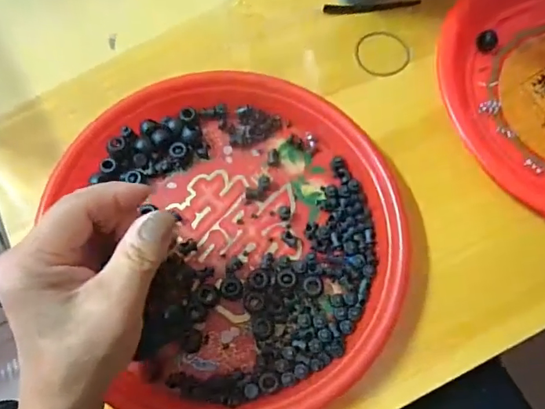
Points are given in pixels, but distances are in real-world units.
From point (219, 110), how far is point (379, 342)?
19.8 centimetres

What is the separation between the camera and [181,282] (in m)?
0.30

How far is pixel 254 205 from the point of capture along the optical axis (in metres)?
0.33

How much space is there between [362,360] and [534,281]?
138mm

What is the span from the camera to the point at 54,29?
389mm

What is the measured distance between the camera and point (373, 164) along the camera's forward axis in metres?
0.32

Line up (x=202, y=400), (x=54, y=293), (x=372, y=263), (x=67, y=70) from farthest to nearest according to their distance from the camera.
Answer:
(x=67, y=70) > (x=372, y=263) > (x=202, y=400) > (x=54, y=293)

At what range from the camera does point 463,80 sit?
36.6 centimetres

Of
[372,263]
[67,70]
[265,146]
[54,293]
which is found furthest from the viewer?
[67,70]

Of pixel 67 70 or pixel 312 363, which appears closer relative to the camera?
pixel 312 363

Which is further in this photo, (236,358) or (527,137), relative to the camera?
(527,137)

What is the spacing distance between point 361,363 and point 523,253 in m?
0.14

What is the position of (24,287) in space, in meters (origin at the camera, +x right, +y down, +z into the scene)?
(-0.107, 0.036, 0.195)

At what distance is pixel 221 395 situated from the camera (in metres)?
0.28

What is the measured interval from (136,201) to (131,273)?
0.130ft

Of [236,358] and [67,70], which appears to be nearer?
[236,358]

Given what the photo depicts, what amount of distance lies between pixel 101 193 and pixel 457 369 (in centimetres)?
24.9

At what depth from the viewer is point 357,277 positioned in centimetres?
31.0

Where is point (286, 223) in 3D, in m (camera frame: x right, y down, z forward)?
(0.010, 0.014, 0.325)

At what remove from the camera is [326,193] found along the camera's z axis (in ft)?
1.08

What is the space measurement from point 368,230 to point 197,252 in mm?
119

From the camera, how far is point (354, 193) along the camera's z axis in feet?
1.07

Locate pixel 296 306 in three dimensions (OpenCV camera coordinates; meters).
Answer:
(0.015, 0.067, 0.300)
